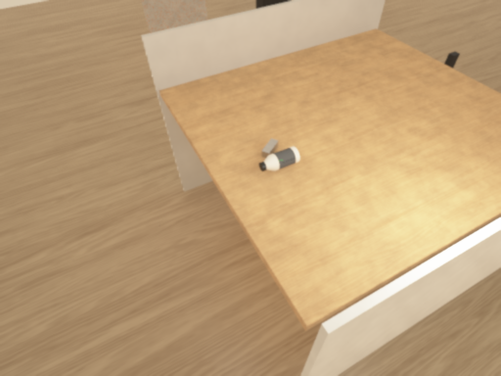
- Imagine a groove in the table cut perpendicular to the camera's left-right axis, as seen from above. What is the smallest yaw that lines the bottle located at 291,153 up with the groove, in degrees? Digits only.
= 65
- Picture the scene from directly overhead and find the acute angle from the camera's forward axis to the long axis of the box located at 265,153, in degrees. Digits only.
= 30
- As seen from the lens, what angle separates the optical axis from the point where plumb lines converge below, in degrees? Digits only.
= 41
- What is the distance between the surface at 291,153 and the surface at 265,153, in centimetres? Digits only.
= 9
